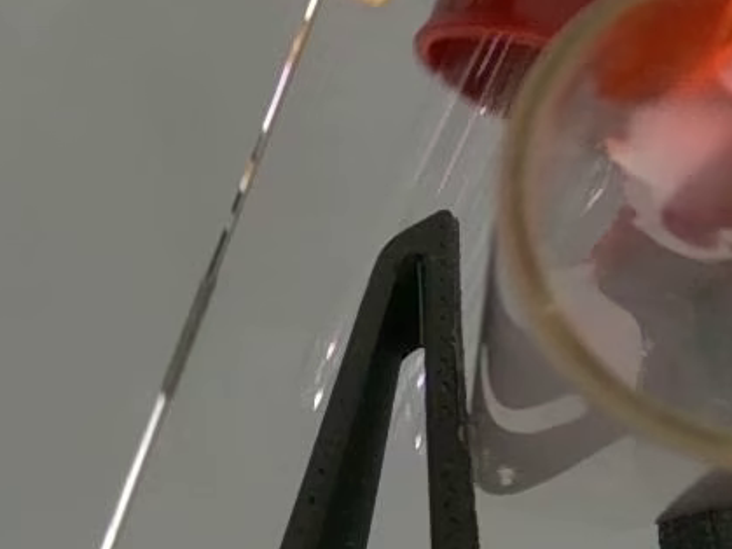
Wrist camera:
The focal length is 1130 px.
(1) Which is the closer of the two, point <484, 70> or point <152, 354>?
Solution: point <484, 70>
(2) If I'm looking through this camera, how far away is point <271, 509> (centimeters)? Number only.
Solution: 42.5
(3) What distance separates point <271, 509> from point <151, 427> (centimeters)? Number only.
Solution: 5.5
